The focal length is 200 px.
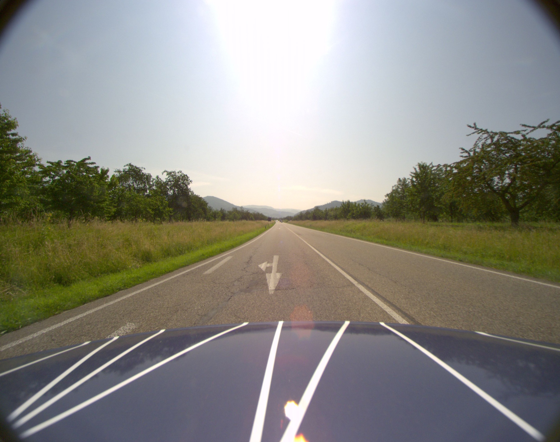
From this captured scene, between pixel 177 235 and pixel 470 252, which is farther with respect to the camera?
pixel 177 235

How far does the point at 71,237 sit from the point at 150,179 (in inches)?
1362

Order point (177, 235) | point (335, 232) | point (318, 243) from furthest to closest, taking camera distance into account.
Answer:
point (335, 232)
point (318, 243)
point (177, 235)

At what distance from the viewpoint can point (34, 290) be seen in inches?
188

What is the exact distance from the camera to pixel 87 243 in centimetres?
739

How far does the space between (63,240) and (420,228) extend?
19.8 meters

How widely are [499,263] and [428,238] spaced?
16.9ft

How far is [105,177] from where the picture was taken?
15.0 metres

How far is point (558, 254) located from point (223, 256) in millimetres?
12339

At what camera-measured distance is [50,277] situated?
17.1 feet

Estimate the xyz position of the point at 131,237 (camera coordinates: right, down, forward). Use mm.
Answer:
(-6520, 613, 8539)

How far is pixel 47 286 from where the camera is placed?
5.05 m

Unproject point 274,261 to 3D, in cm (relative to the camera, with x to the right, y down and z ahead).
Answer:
(-30, 162, 839)

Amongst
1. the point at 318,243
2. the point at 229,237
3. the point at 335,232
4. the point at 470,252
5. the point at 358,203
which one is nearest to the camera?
the point at 470,252

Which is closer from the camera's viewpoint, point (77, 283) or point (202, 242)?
point (77, 283)

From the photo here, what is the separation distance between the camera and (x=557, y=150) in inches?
573

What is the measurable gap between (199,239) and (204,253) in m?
3.73

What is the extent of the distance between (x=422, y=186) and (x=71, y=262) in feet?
98.8

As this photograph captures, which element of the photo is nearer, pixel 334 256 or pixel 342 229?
pixel 334 256

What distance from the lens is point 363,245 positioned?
12.9m

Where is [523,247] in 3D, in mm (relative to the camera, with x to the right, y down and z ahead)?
(9796, 991, 7946)

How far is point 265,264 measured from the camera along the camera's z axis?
7630 millimetres

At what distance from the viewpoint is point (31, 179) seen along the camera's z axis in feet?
37.1
